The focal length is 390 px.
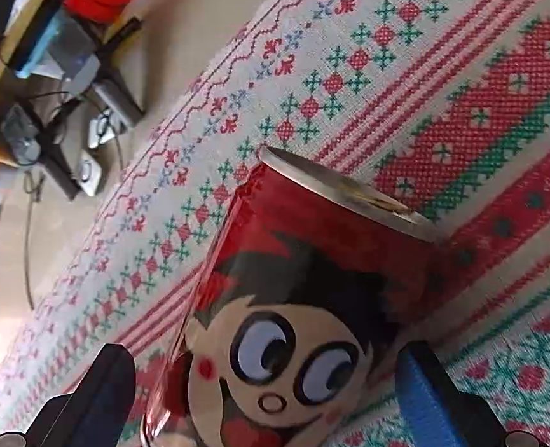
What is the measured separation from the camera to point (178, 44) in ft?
2.321

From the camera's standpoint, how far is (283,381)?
8.5cm

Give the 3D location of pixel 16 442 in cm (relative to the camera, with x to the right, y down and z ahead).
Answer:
(-5.0, 4.3, 6.5)

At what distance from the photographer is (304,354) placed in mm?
85

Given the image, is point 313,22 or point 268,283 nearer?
point 268,283

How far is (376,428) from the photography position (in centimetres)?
11.2

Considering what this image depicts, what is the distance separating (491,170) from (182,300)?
0.119m

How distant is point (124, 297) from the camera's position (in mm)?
184

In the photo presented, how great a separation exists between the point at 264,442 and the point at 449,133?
0.297 ft

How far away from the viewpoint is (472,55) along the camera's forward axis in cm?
10.4

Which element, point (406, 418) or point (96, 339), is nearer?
point (406, 418)

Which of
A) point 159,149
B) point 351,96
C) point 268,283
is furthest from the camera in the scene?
point 159,149

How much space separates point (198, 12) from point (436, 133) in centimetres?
69.9

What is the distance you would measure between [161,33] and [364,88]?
0.739 meters

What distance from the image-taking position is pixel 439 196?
10.8 cm

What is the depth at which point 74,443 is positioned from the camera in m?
0.070

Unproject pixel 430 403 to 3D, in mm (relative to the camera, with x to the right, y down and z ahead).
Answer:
(34, 39, 84)

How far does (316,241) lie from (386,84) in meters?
0.062

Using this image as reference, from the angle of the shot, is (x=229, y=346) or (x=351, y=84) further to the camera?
(x=351, y=84)

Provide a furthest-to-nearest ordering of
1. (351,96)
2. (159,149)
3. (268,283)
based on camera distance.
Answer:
1. (159,149)
2. (351,96)
3. (268,283)

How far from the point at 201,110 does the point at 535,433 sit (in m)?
0.161

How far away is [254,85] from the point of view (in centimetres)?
15.1

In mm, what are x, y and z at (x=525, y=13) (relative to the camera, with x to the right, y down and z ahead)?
(70, -58, 94)
